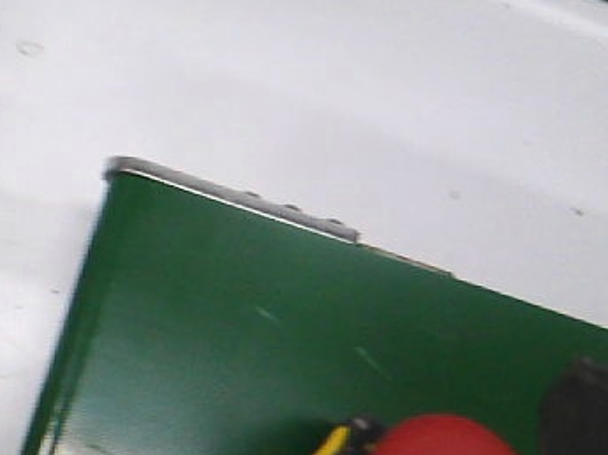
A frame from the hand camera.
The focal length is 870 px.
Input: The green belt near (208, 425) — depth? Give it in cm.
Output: Approx. 24.5 cm.
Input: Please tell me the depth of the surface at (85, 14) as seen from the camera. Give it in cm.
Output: Approx. 34.4 cm.
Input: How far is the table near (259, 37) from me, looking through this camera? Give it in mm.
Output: Approx. 361 mm.
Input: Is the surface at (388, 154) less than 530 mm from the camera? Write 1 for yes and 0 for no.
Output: 1
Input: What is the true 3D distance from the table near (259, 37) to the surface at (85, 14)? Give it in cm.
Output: Approx. 7.2 cm.
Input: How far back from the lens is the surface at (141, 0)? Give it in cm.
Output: Approx. 35.2 cm.
